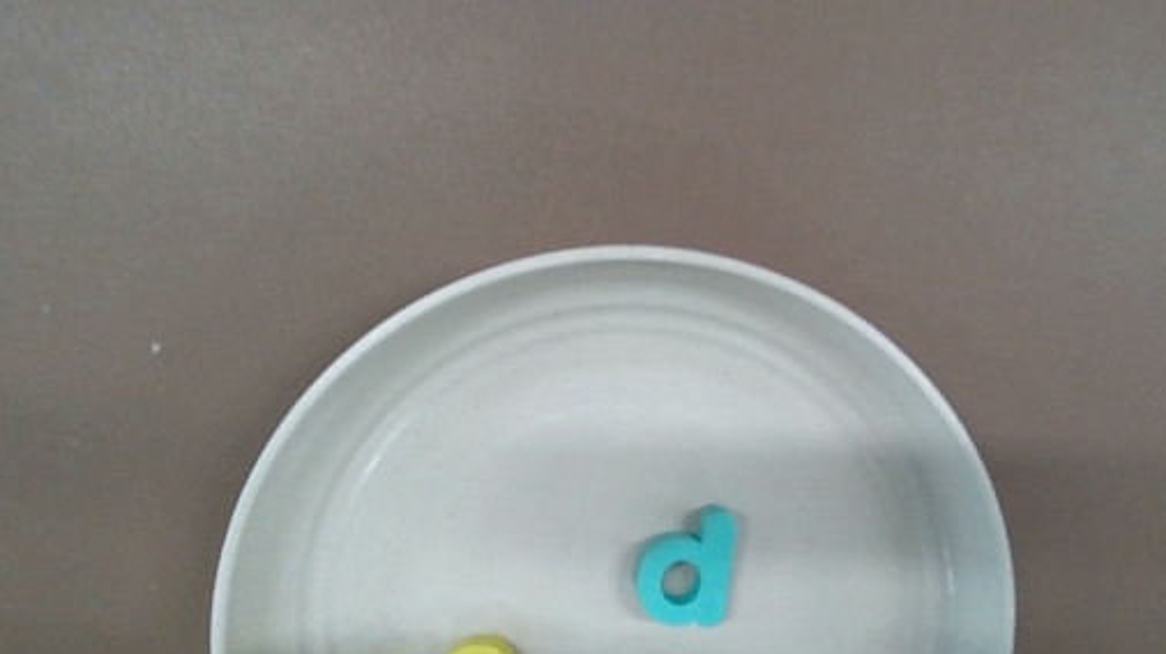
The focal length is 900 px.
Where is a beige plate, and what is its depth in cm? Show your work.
Pixel: (849, 383)
Edges: (213, 602), (1015, 602)
Apparent span = 1015 − 213 = 802 px
True span ≈ 19.6 cm
Depth = focal length × true span / apparent span = 900 × 19.6 / 802 = 22.0 cm
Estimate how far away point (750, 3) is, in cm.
22.5
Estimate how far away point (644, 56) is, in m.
0.224
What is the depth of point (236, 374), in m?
0.225
